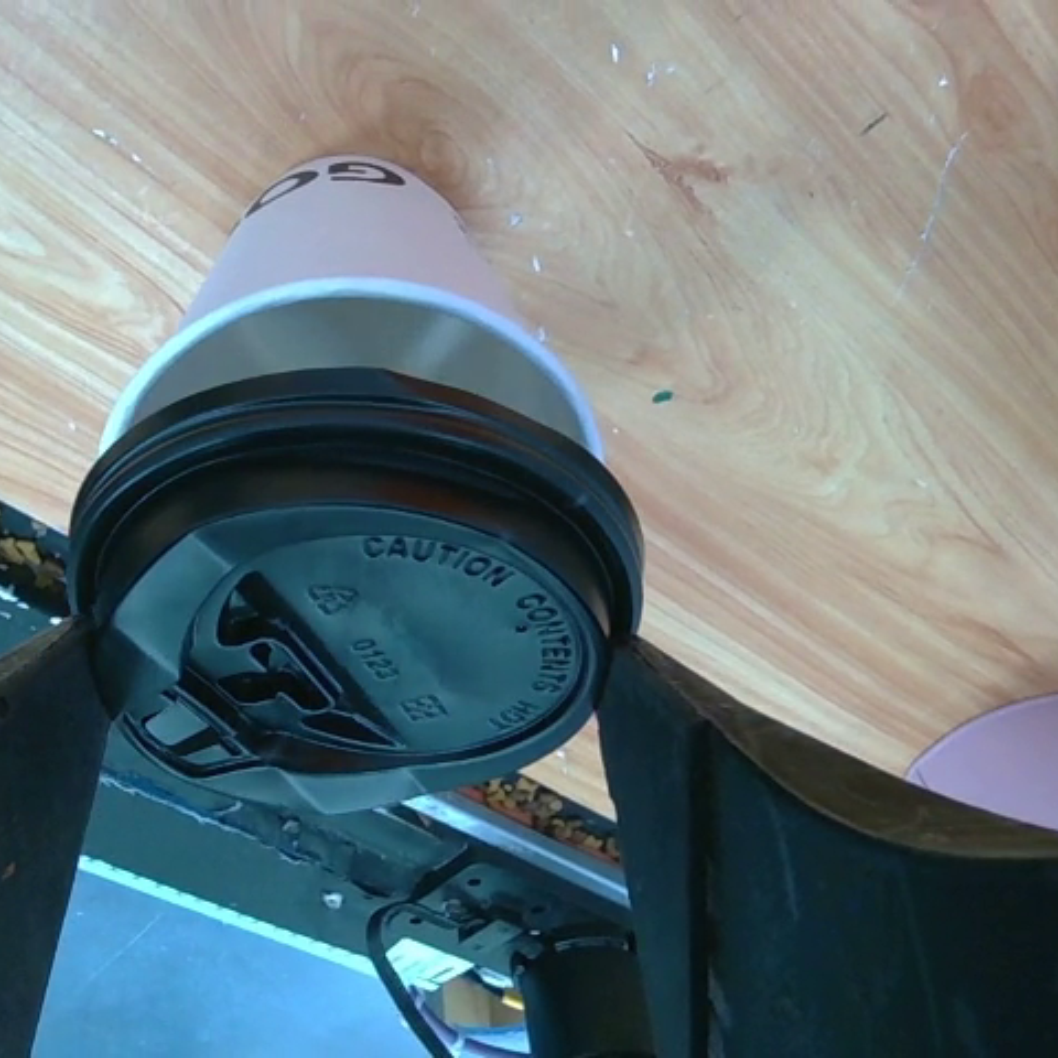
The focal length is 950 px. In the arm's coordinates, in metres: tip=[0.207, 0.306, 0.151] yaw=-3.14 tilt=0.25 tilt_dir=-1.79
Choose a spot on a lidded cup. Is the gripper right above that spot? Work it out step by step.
Lidded cup: pixel (349, 355)
Going straight down, the gripper lands at: (351, 638)
Error right in the image ≈ 0.001 m
Error up in the image ≈ 0.042 m
Image right, in the arm's axes = (cos(yaw), sin(yaw)) = (cos(-3.14), sin(-3.14)) = (-1.000, -0.002)
Image up, in the arm's axes = (-sin(yaw), cos(yaw)) = (0.002, -1.000)
Move = error right × image right + error up × image up = 0.001 × (-1.000, -0.002) + 0.042 × (0.002, -1.000) = (-0.001, -0.042) m
New position = tip + move = (0.207, 0.306) + (-0.001, -0.042) = (0.206, 0.264) m
Distance to move = √((-0.001)² + (-0.042)²) = 0.042 m
Lined up (within 0.02 m)? 0.042 ≥ 0.02, so no
